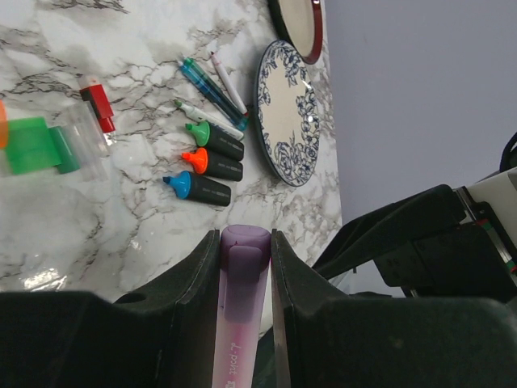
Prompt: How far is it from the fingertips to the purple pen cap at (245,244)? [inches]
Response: 0.5 in

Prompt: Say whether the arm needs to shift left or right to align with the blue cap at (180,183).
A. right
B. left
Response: B.

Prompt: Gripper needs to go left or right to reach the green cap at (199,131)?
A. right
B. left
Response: B.

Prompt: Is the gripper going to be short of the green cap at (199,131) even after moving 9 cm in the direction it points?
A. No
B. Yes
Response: B.

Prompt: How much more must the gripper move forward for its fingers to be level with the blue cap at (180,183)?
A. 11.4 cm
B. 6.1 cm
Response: A.

